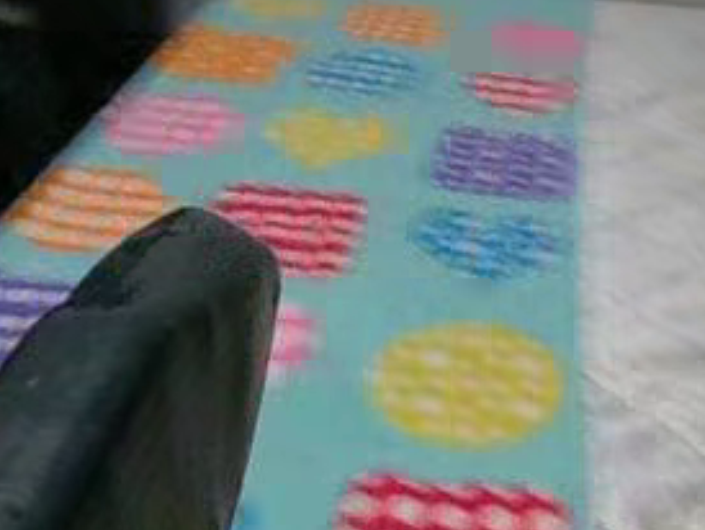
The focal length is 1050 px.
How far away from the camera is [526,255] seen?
860mm

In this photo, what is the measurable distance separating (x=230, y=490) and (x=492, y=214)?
836 mm

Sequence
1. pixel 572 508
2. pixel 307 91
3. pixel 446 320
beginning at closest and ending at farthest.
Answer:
pixel 572 508, pixel 446 320, pixel 307 91

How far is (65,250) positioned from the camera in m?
0.858

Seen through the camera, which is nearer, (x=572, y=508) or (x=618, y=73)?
(x=572, y=508)

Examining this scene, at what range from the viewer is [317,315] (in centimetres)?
78.9

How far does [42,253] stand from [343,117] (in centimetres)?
34.4

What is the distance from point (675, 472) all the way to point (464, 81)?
62.2 cm

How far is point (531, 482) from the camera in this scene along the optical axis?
639 mm

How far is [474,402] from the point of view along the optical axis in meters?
0.704

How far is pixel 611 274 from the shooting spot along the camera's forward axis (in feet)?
2.759

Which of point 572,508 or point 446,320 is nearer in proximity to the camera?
point 572,508

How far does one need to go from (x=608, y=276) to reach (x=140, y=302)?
789 mm

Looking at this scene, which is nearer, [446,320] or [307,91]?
[446,320]

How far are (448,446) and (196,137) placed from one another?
1.548 feet

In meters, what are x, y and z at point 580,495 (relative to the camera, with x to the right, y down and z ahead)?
(0.139, 0.141, 0.631)

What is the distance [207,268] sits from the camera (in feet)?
0.293

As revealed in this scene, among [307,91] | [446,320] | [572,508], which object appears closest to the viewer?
[572,508]

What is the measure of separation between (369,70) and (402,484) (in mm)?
638

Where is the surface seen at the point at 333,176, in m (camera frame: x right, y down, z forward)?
(-0.015, -0.080, 0.968)

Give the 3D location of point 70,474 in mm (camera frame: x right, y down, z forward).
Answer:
(-16, 12, 64)

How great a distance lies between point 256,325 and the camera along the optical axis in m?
0.099

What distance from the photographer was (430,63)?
1.199 metres
